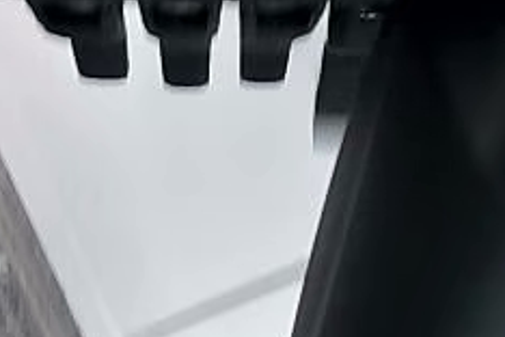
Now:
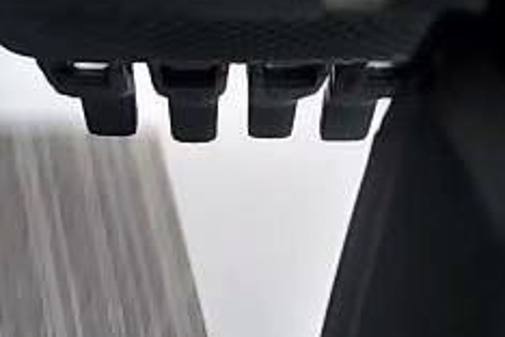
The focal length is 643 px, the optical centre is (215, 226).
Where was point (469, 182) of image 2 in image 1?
on the gripper
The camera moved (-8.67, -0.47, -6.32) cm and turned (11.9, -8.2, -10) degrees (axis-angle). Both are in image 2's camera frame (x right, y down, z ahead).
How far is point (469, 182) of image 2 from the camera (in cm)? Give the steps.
In image 1: it moves with the camera, so can't triangulate
Estimated depth ≈ 5.2 cm
